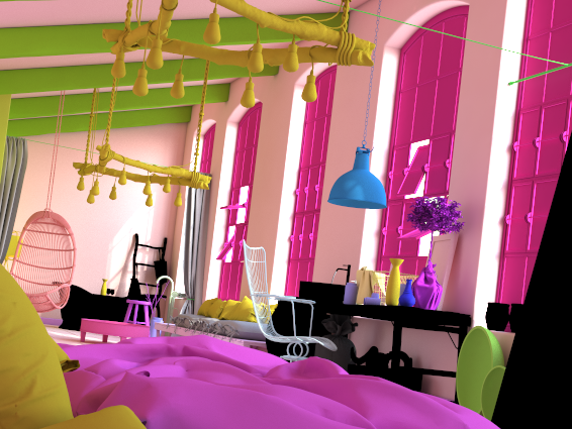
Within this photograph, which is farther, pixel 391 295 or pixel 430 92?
pixel 430 92

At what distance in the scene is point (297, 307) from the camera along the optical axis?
8772 millimetres

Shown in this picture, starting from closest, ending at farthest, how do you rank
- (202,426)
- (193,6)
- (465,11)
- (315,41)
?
(202,426) → (465,11) → (193,6) → (315,41)

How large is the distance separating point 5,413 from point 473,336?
5317 mm

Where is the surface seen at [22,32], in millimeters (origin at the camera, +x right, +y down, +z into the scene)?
(-2628, -1814, 8914)

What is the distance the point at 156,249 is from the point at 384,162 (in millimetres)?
7218

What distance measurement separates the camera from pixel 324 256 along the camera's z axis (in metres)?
9.98

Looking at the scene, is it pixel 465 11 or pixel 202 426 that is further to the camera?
pixel 465 11

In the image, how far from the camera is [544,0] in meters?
7.48

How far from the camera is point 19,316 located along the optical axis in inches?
84.8

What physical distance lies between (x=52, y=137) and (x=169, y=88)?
106 inches

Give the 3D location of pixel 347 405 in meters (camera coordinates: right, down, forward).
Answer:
(0.20, 0.61, 2.85)

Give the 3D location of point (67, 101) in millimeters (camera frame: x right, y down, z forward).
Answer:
(-3205, -1657, 13066)

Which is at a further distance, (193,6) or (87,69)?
(87,69)

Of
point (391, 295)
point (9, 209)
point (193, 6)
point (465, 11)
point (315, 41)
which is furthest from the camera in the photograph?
point (9, 209)

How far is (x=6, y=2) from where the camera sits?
26.3ft

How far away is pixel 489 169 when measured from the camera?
7418mm

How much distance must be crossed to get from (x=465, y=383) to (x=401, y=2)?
4.13m

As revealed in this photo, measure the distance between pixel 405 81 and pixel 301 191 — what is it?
252cm

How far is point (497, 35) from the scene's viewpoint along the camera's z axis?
24.9 ft

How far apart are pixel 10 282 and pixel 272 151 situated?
979 cm

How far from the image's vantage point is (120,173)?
460 inches

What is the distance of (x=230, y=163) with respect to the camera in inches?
550
